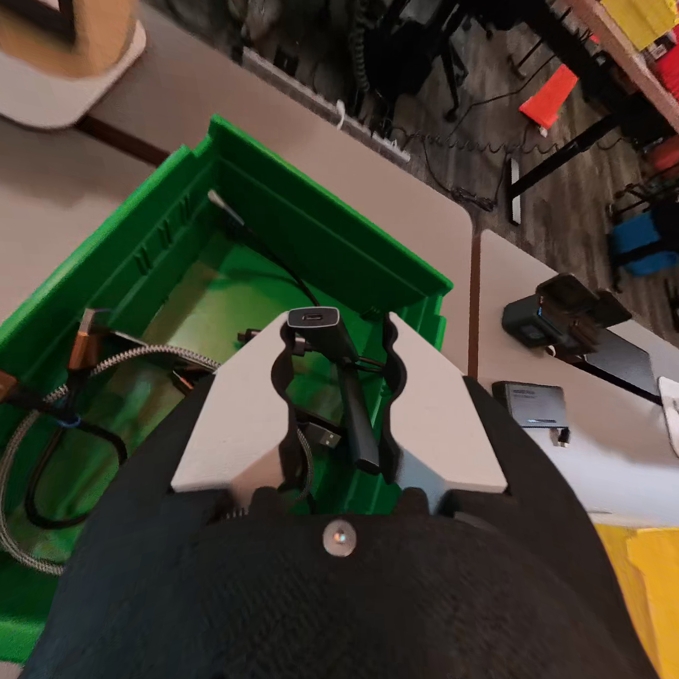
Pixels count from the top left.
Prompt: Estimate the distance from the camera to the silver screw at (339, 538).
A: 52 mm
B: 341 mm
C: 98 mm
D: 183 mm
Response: A: 52 mm

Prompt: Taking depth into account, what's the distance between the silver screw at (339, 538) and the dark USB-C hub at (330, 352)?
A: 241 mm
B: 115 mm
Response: B: 115 mm

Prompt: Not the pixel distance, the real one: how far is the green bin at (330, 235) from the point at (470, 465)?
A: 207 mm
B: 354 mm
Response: A: 207 mm

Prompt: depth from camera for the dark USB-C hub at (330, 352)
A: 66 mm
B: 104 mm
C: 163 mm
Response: C: 163 mm

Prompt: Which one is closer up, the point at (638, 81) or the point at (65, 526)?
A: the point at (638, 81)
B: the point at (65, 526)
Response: B: the point at (65, 526)

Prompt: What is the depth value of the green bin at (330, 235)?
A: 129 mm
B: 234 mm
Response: B: 234 mm

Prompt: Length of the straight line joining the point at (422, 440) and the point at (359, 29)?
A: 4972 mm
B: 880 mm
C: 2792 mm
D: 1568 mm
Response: D: 1568 mm

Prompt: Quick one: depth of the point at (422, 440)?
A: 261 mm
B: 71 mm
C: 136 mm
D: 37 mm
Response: B: 71 mm

